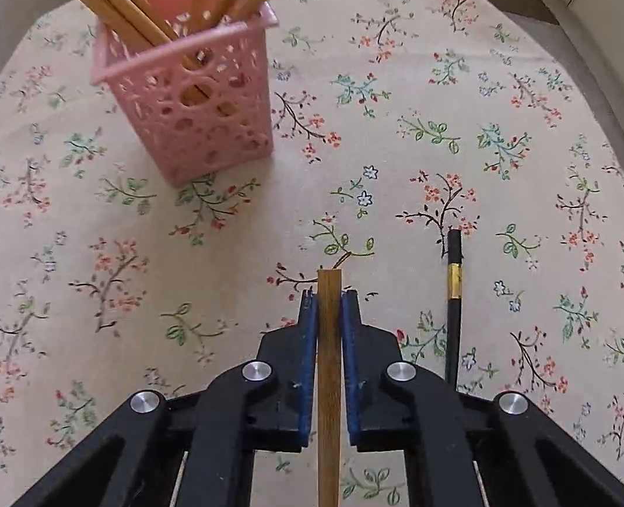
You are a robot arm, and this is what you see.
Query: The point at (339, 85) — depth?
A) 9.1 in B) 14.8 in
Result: A) 9.1 in
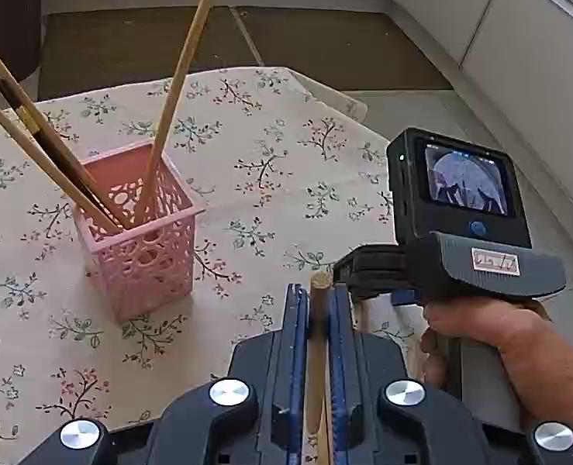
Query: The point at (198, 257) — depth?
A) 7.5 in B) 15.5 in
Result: B) 15.5 in
